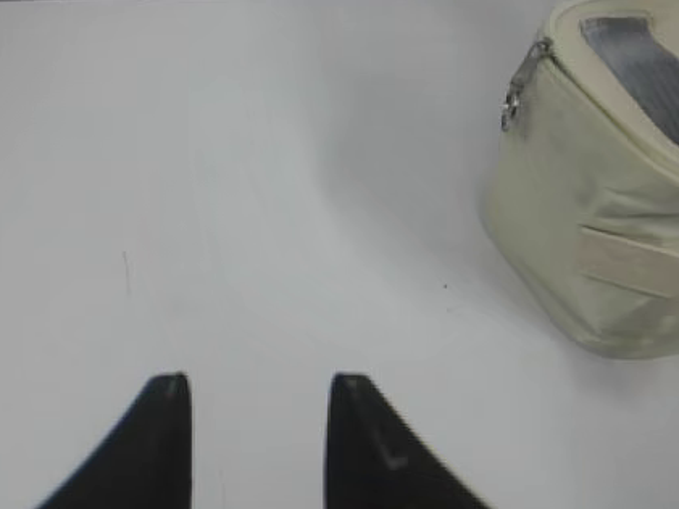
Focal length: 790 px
Is the bag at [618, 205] less than 200 mm from where the fingers end? Return a boolean.
Answer:
false
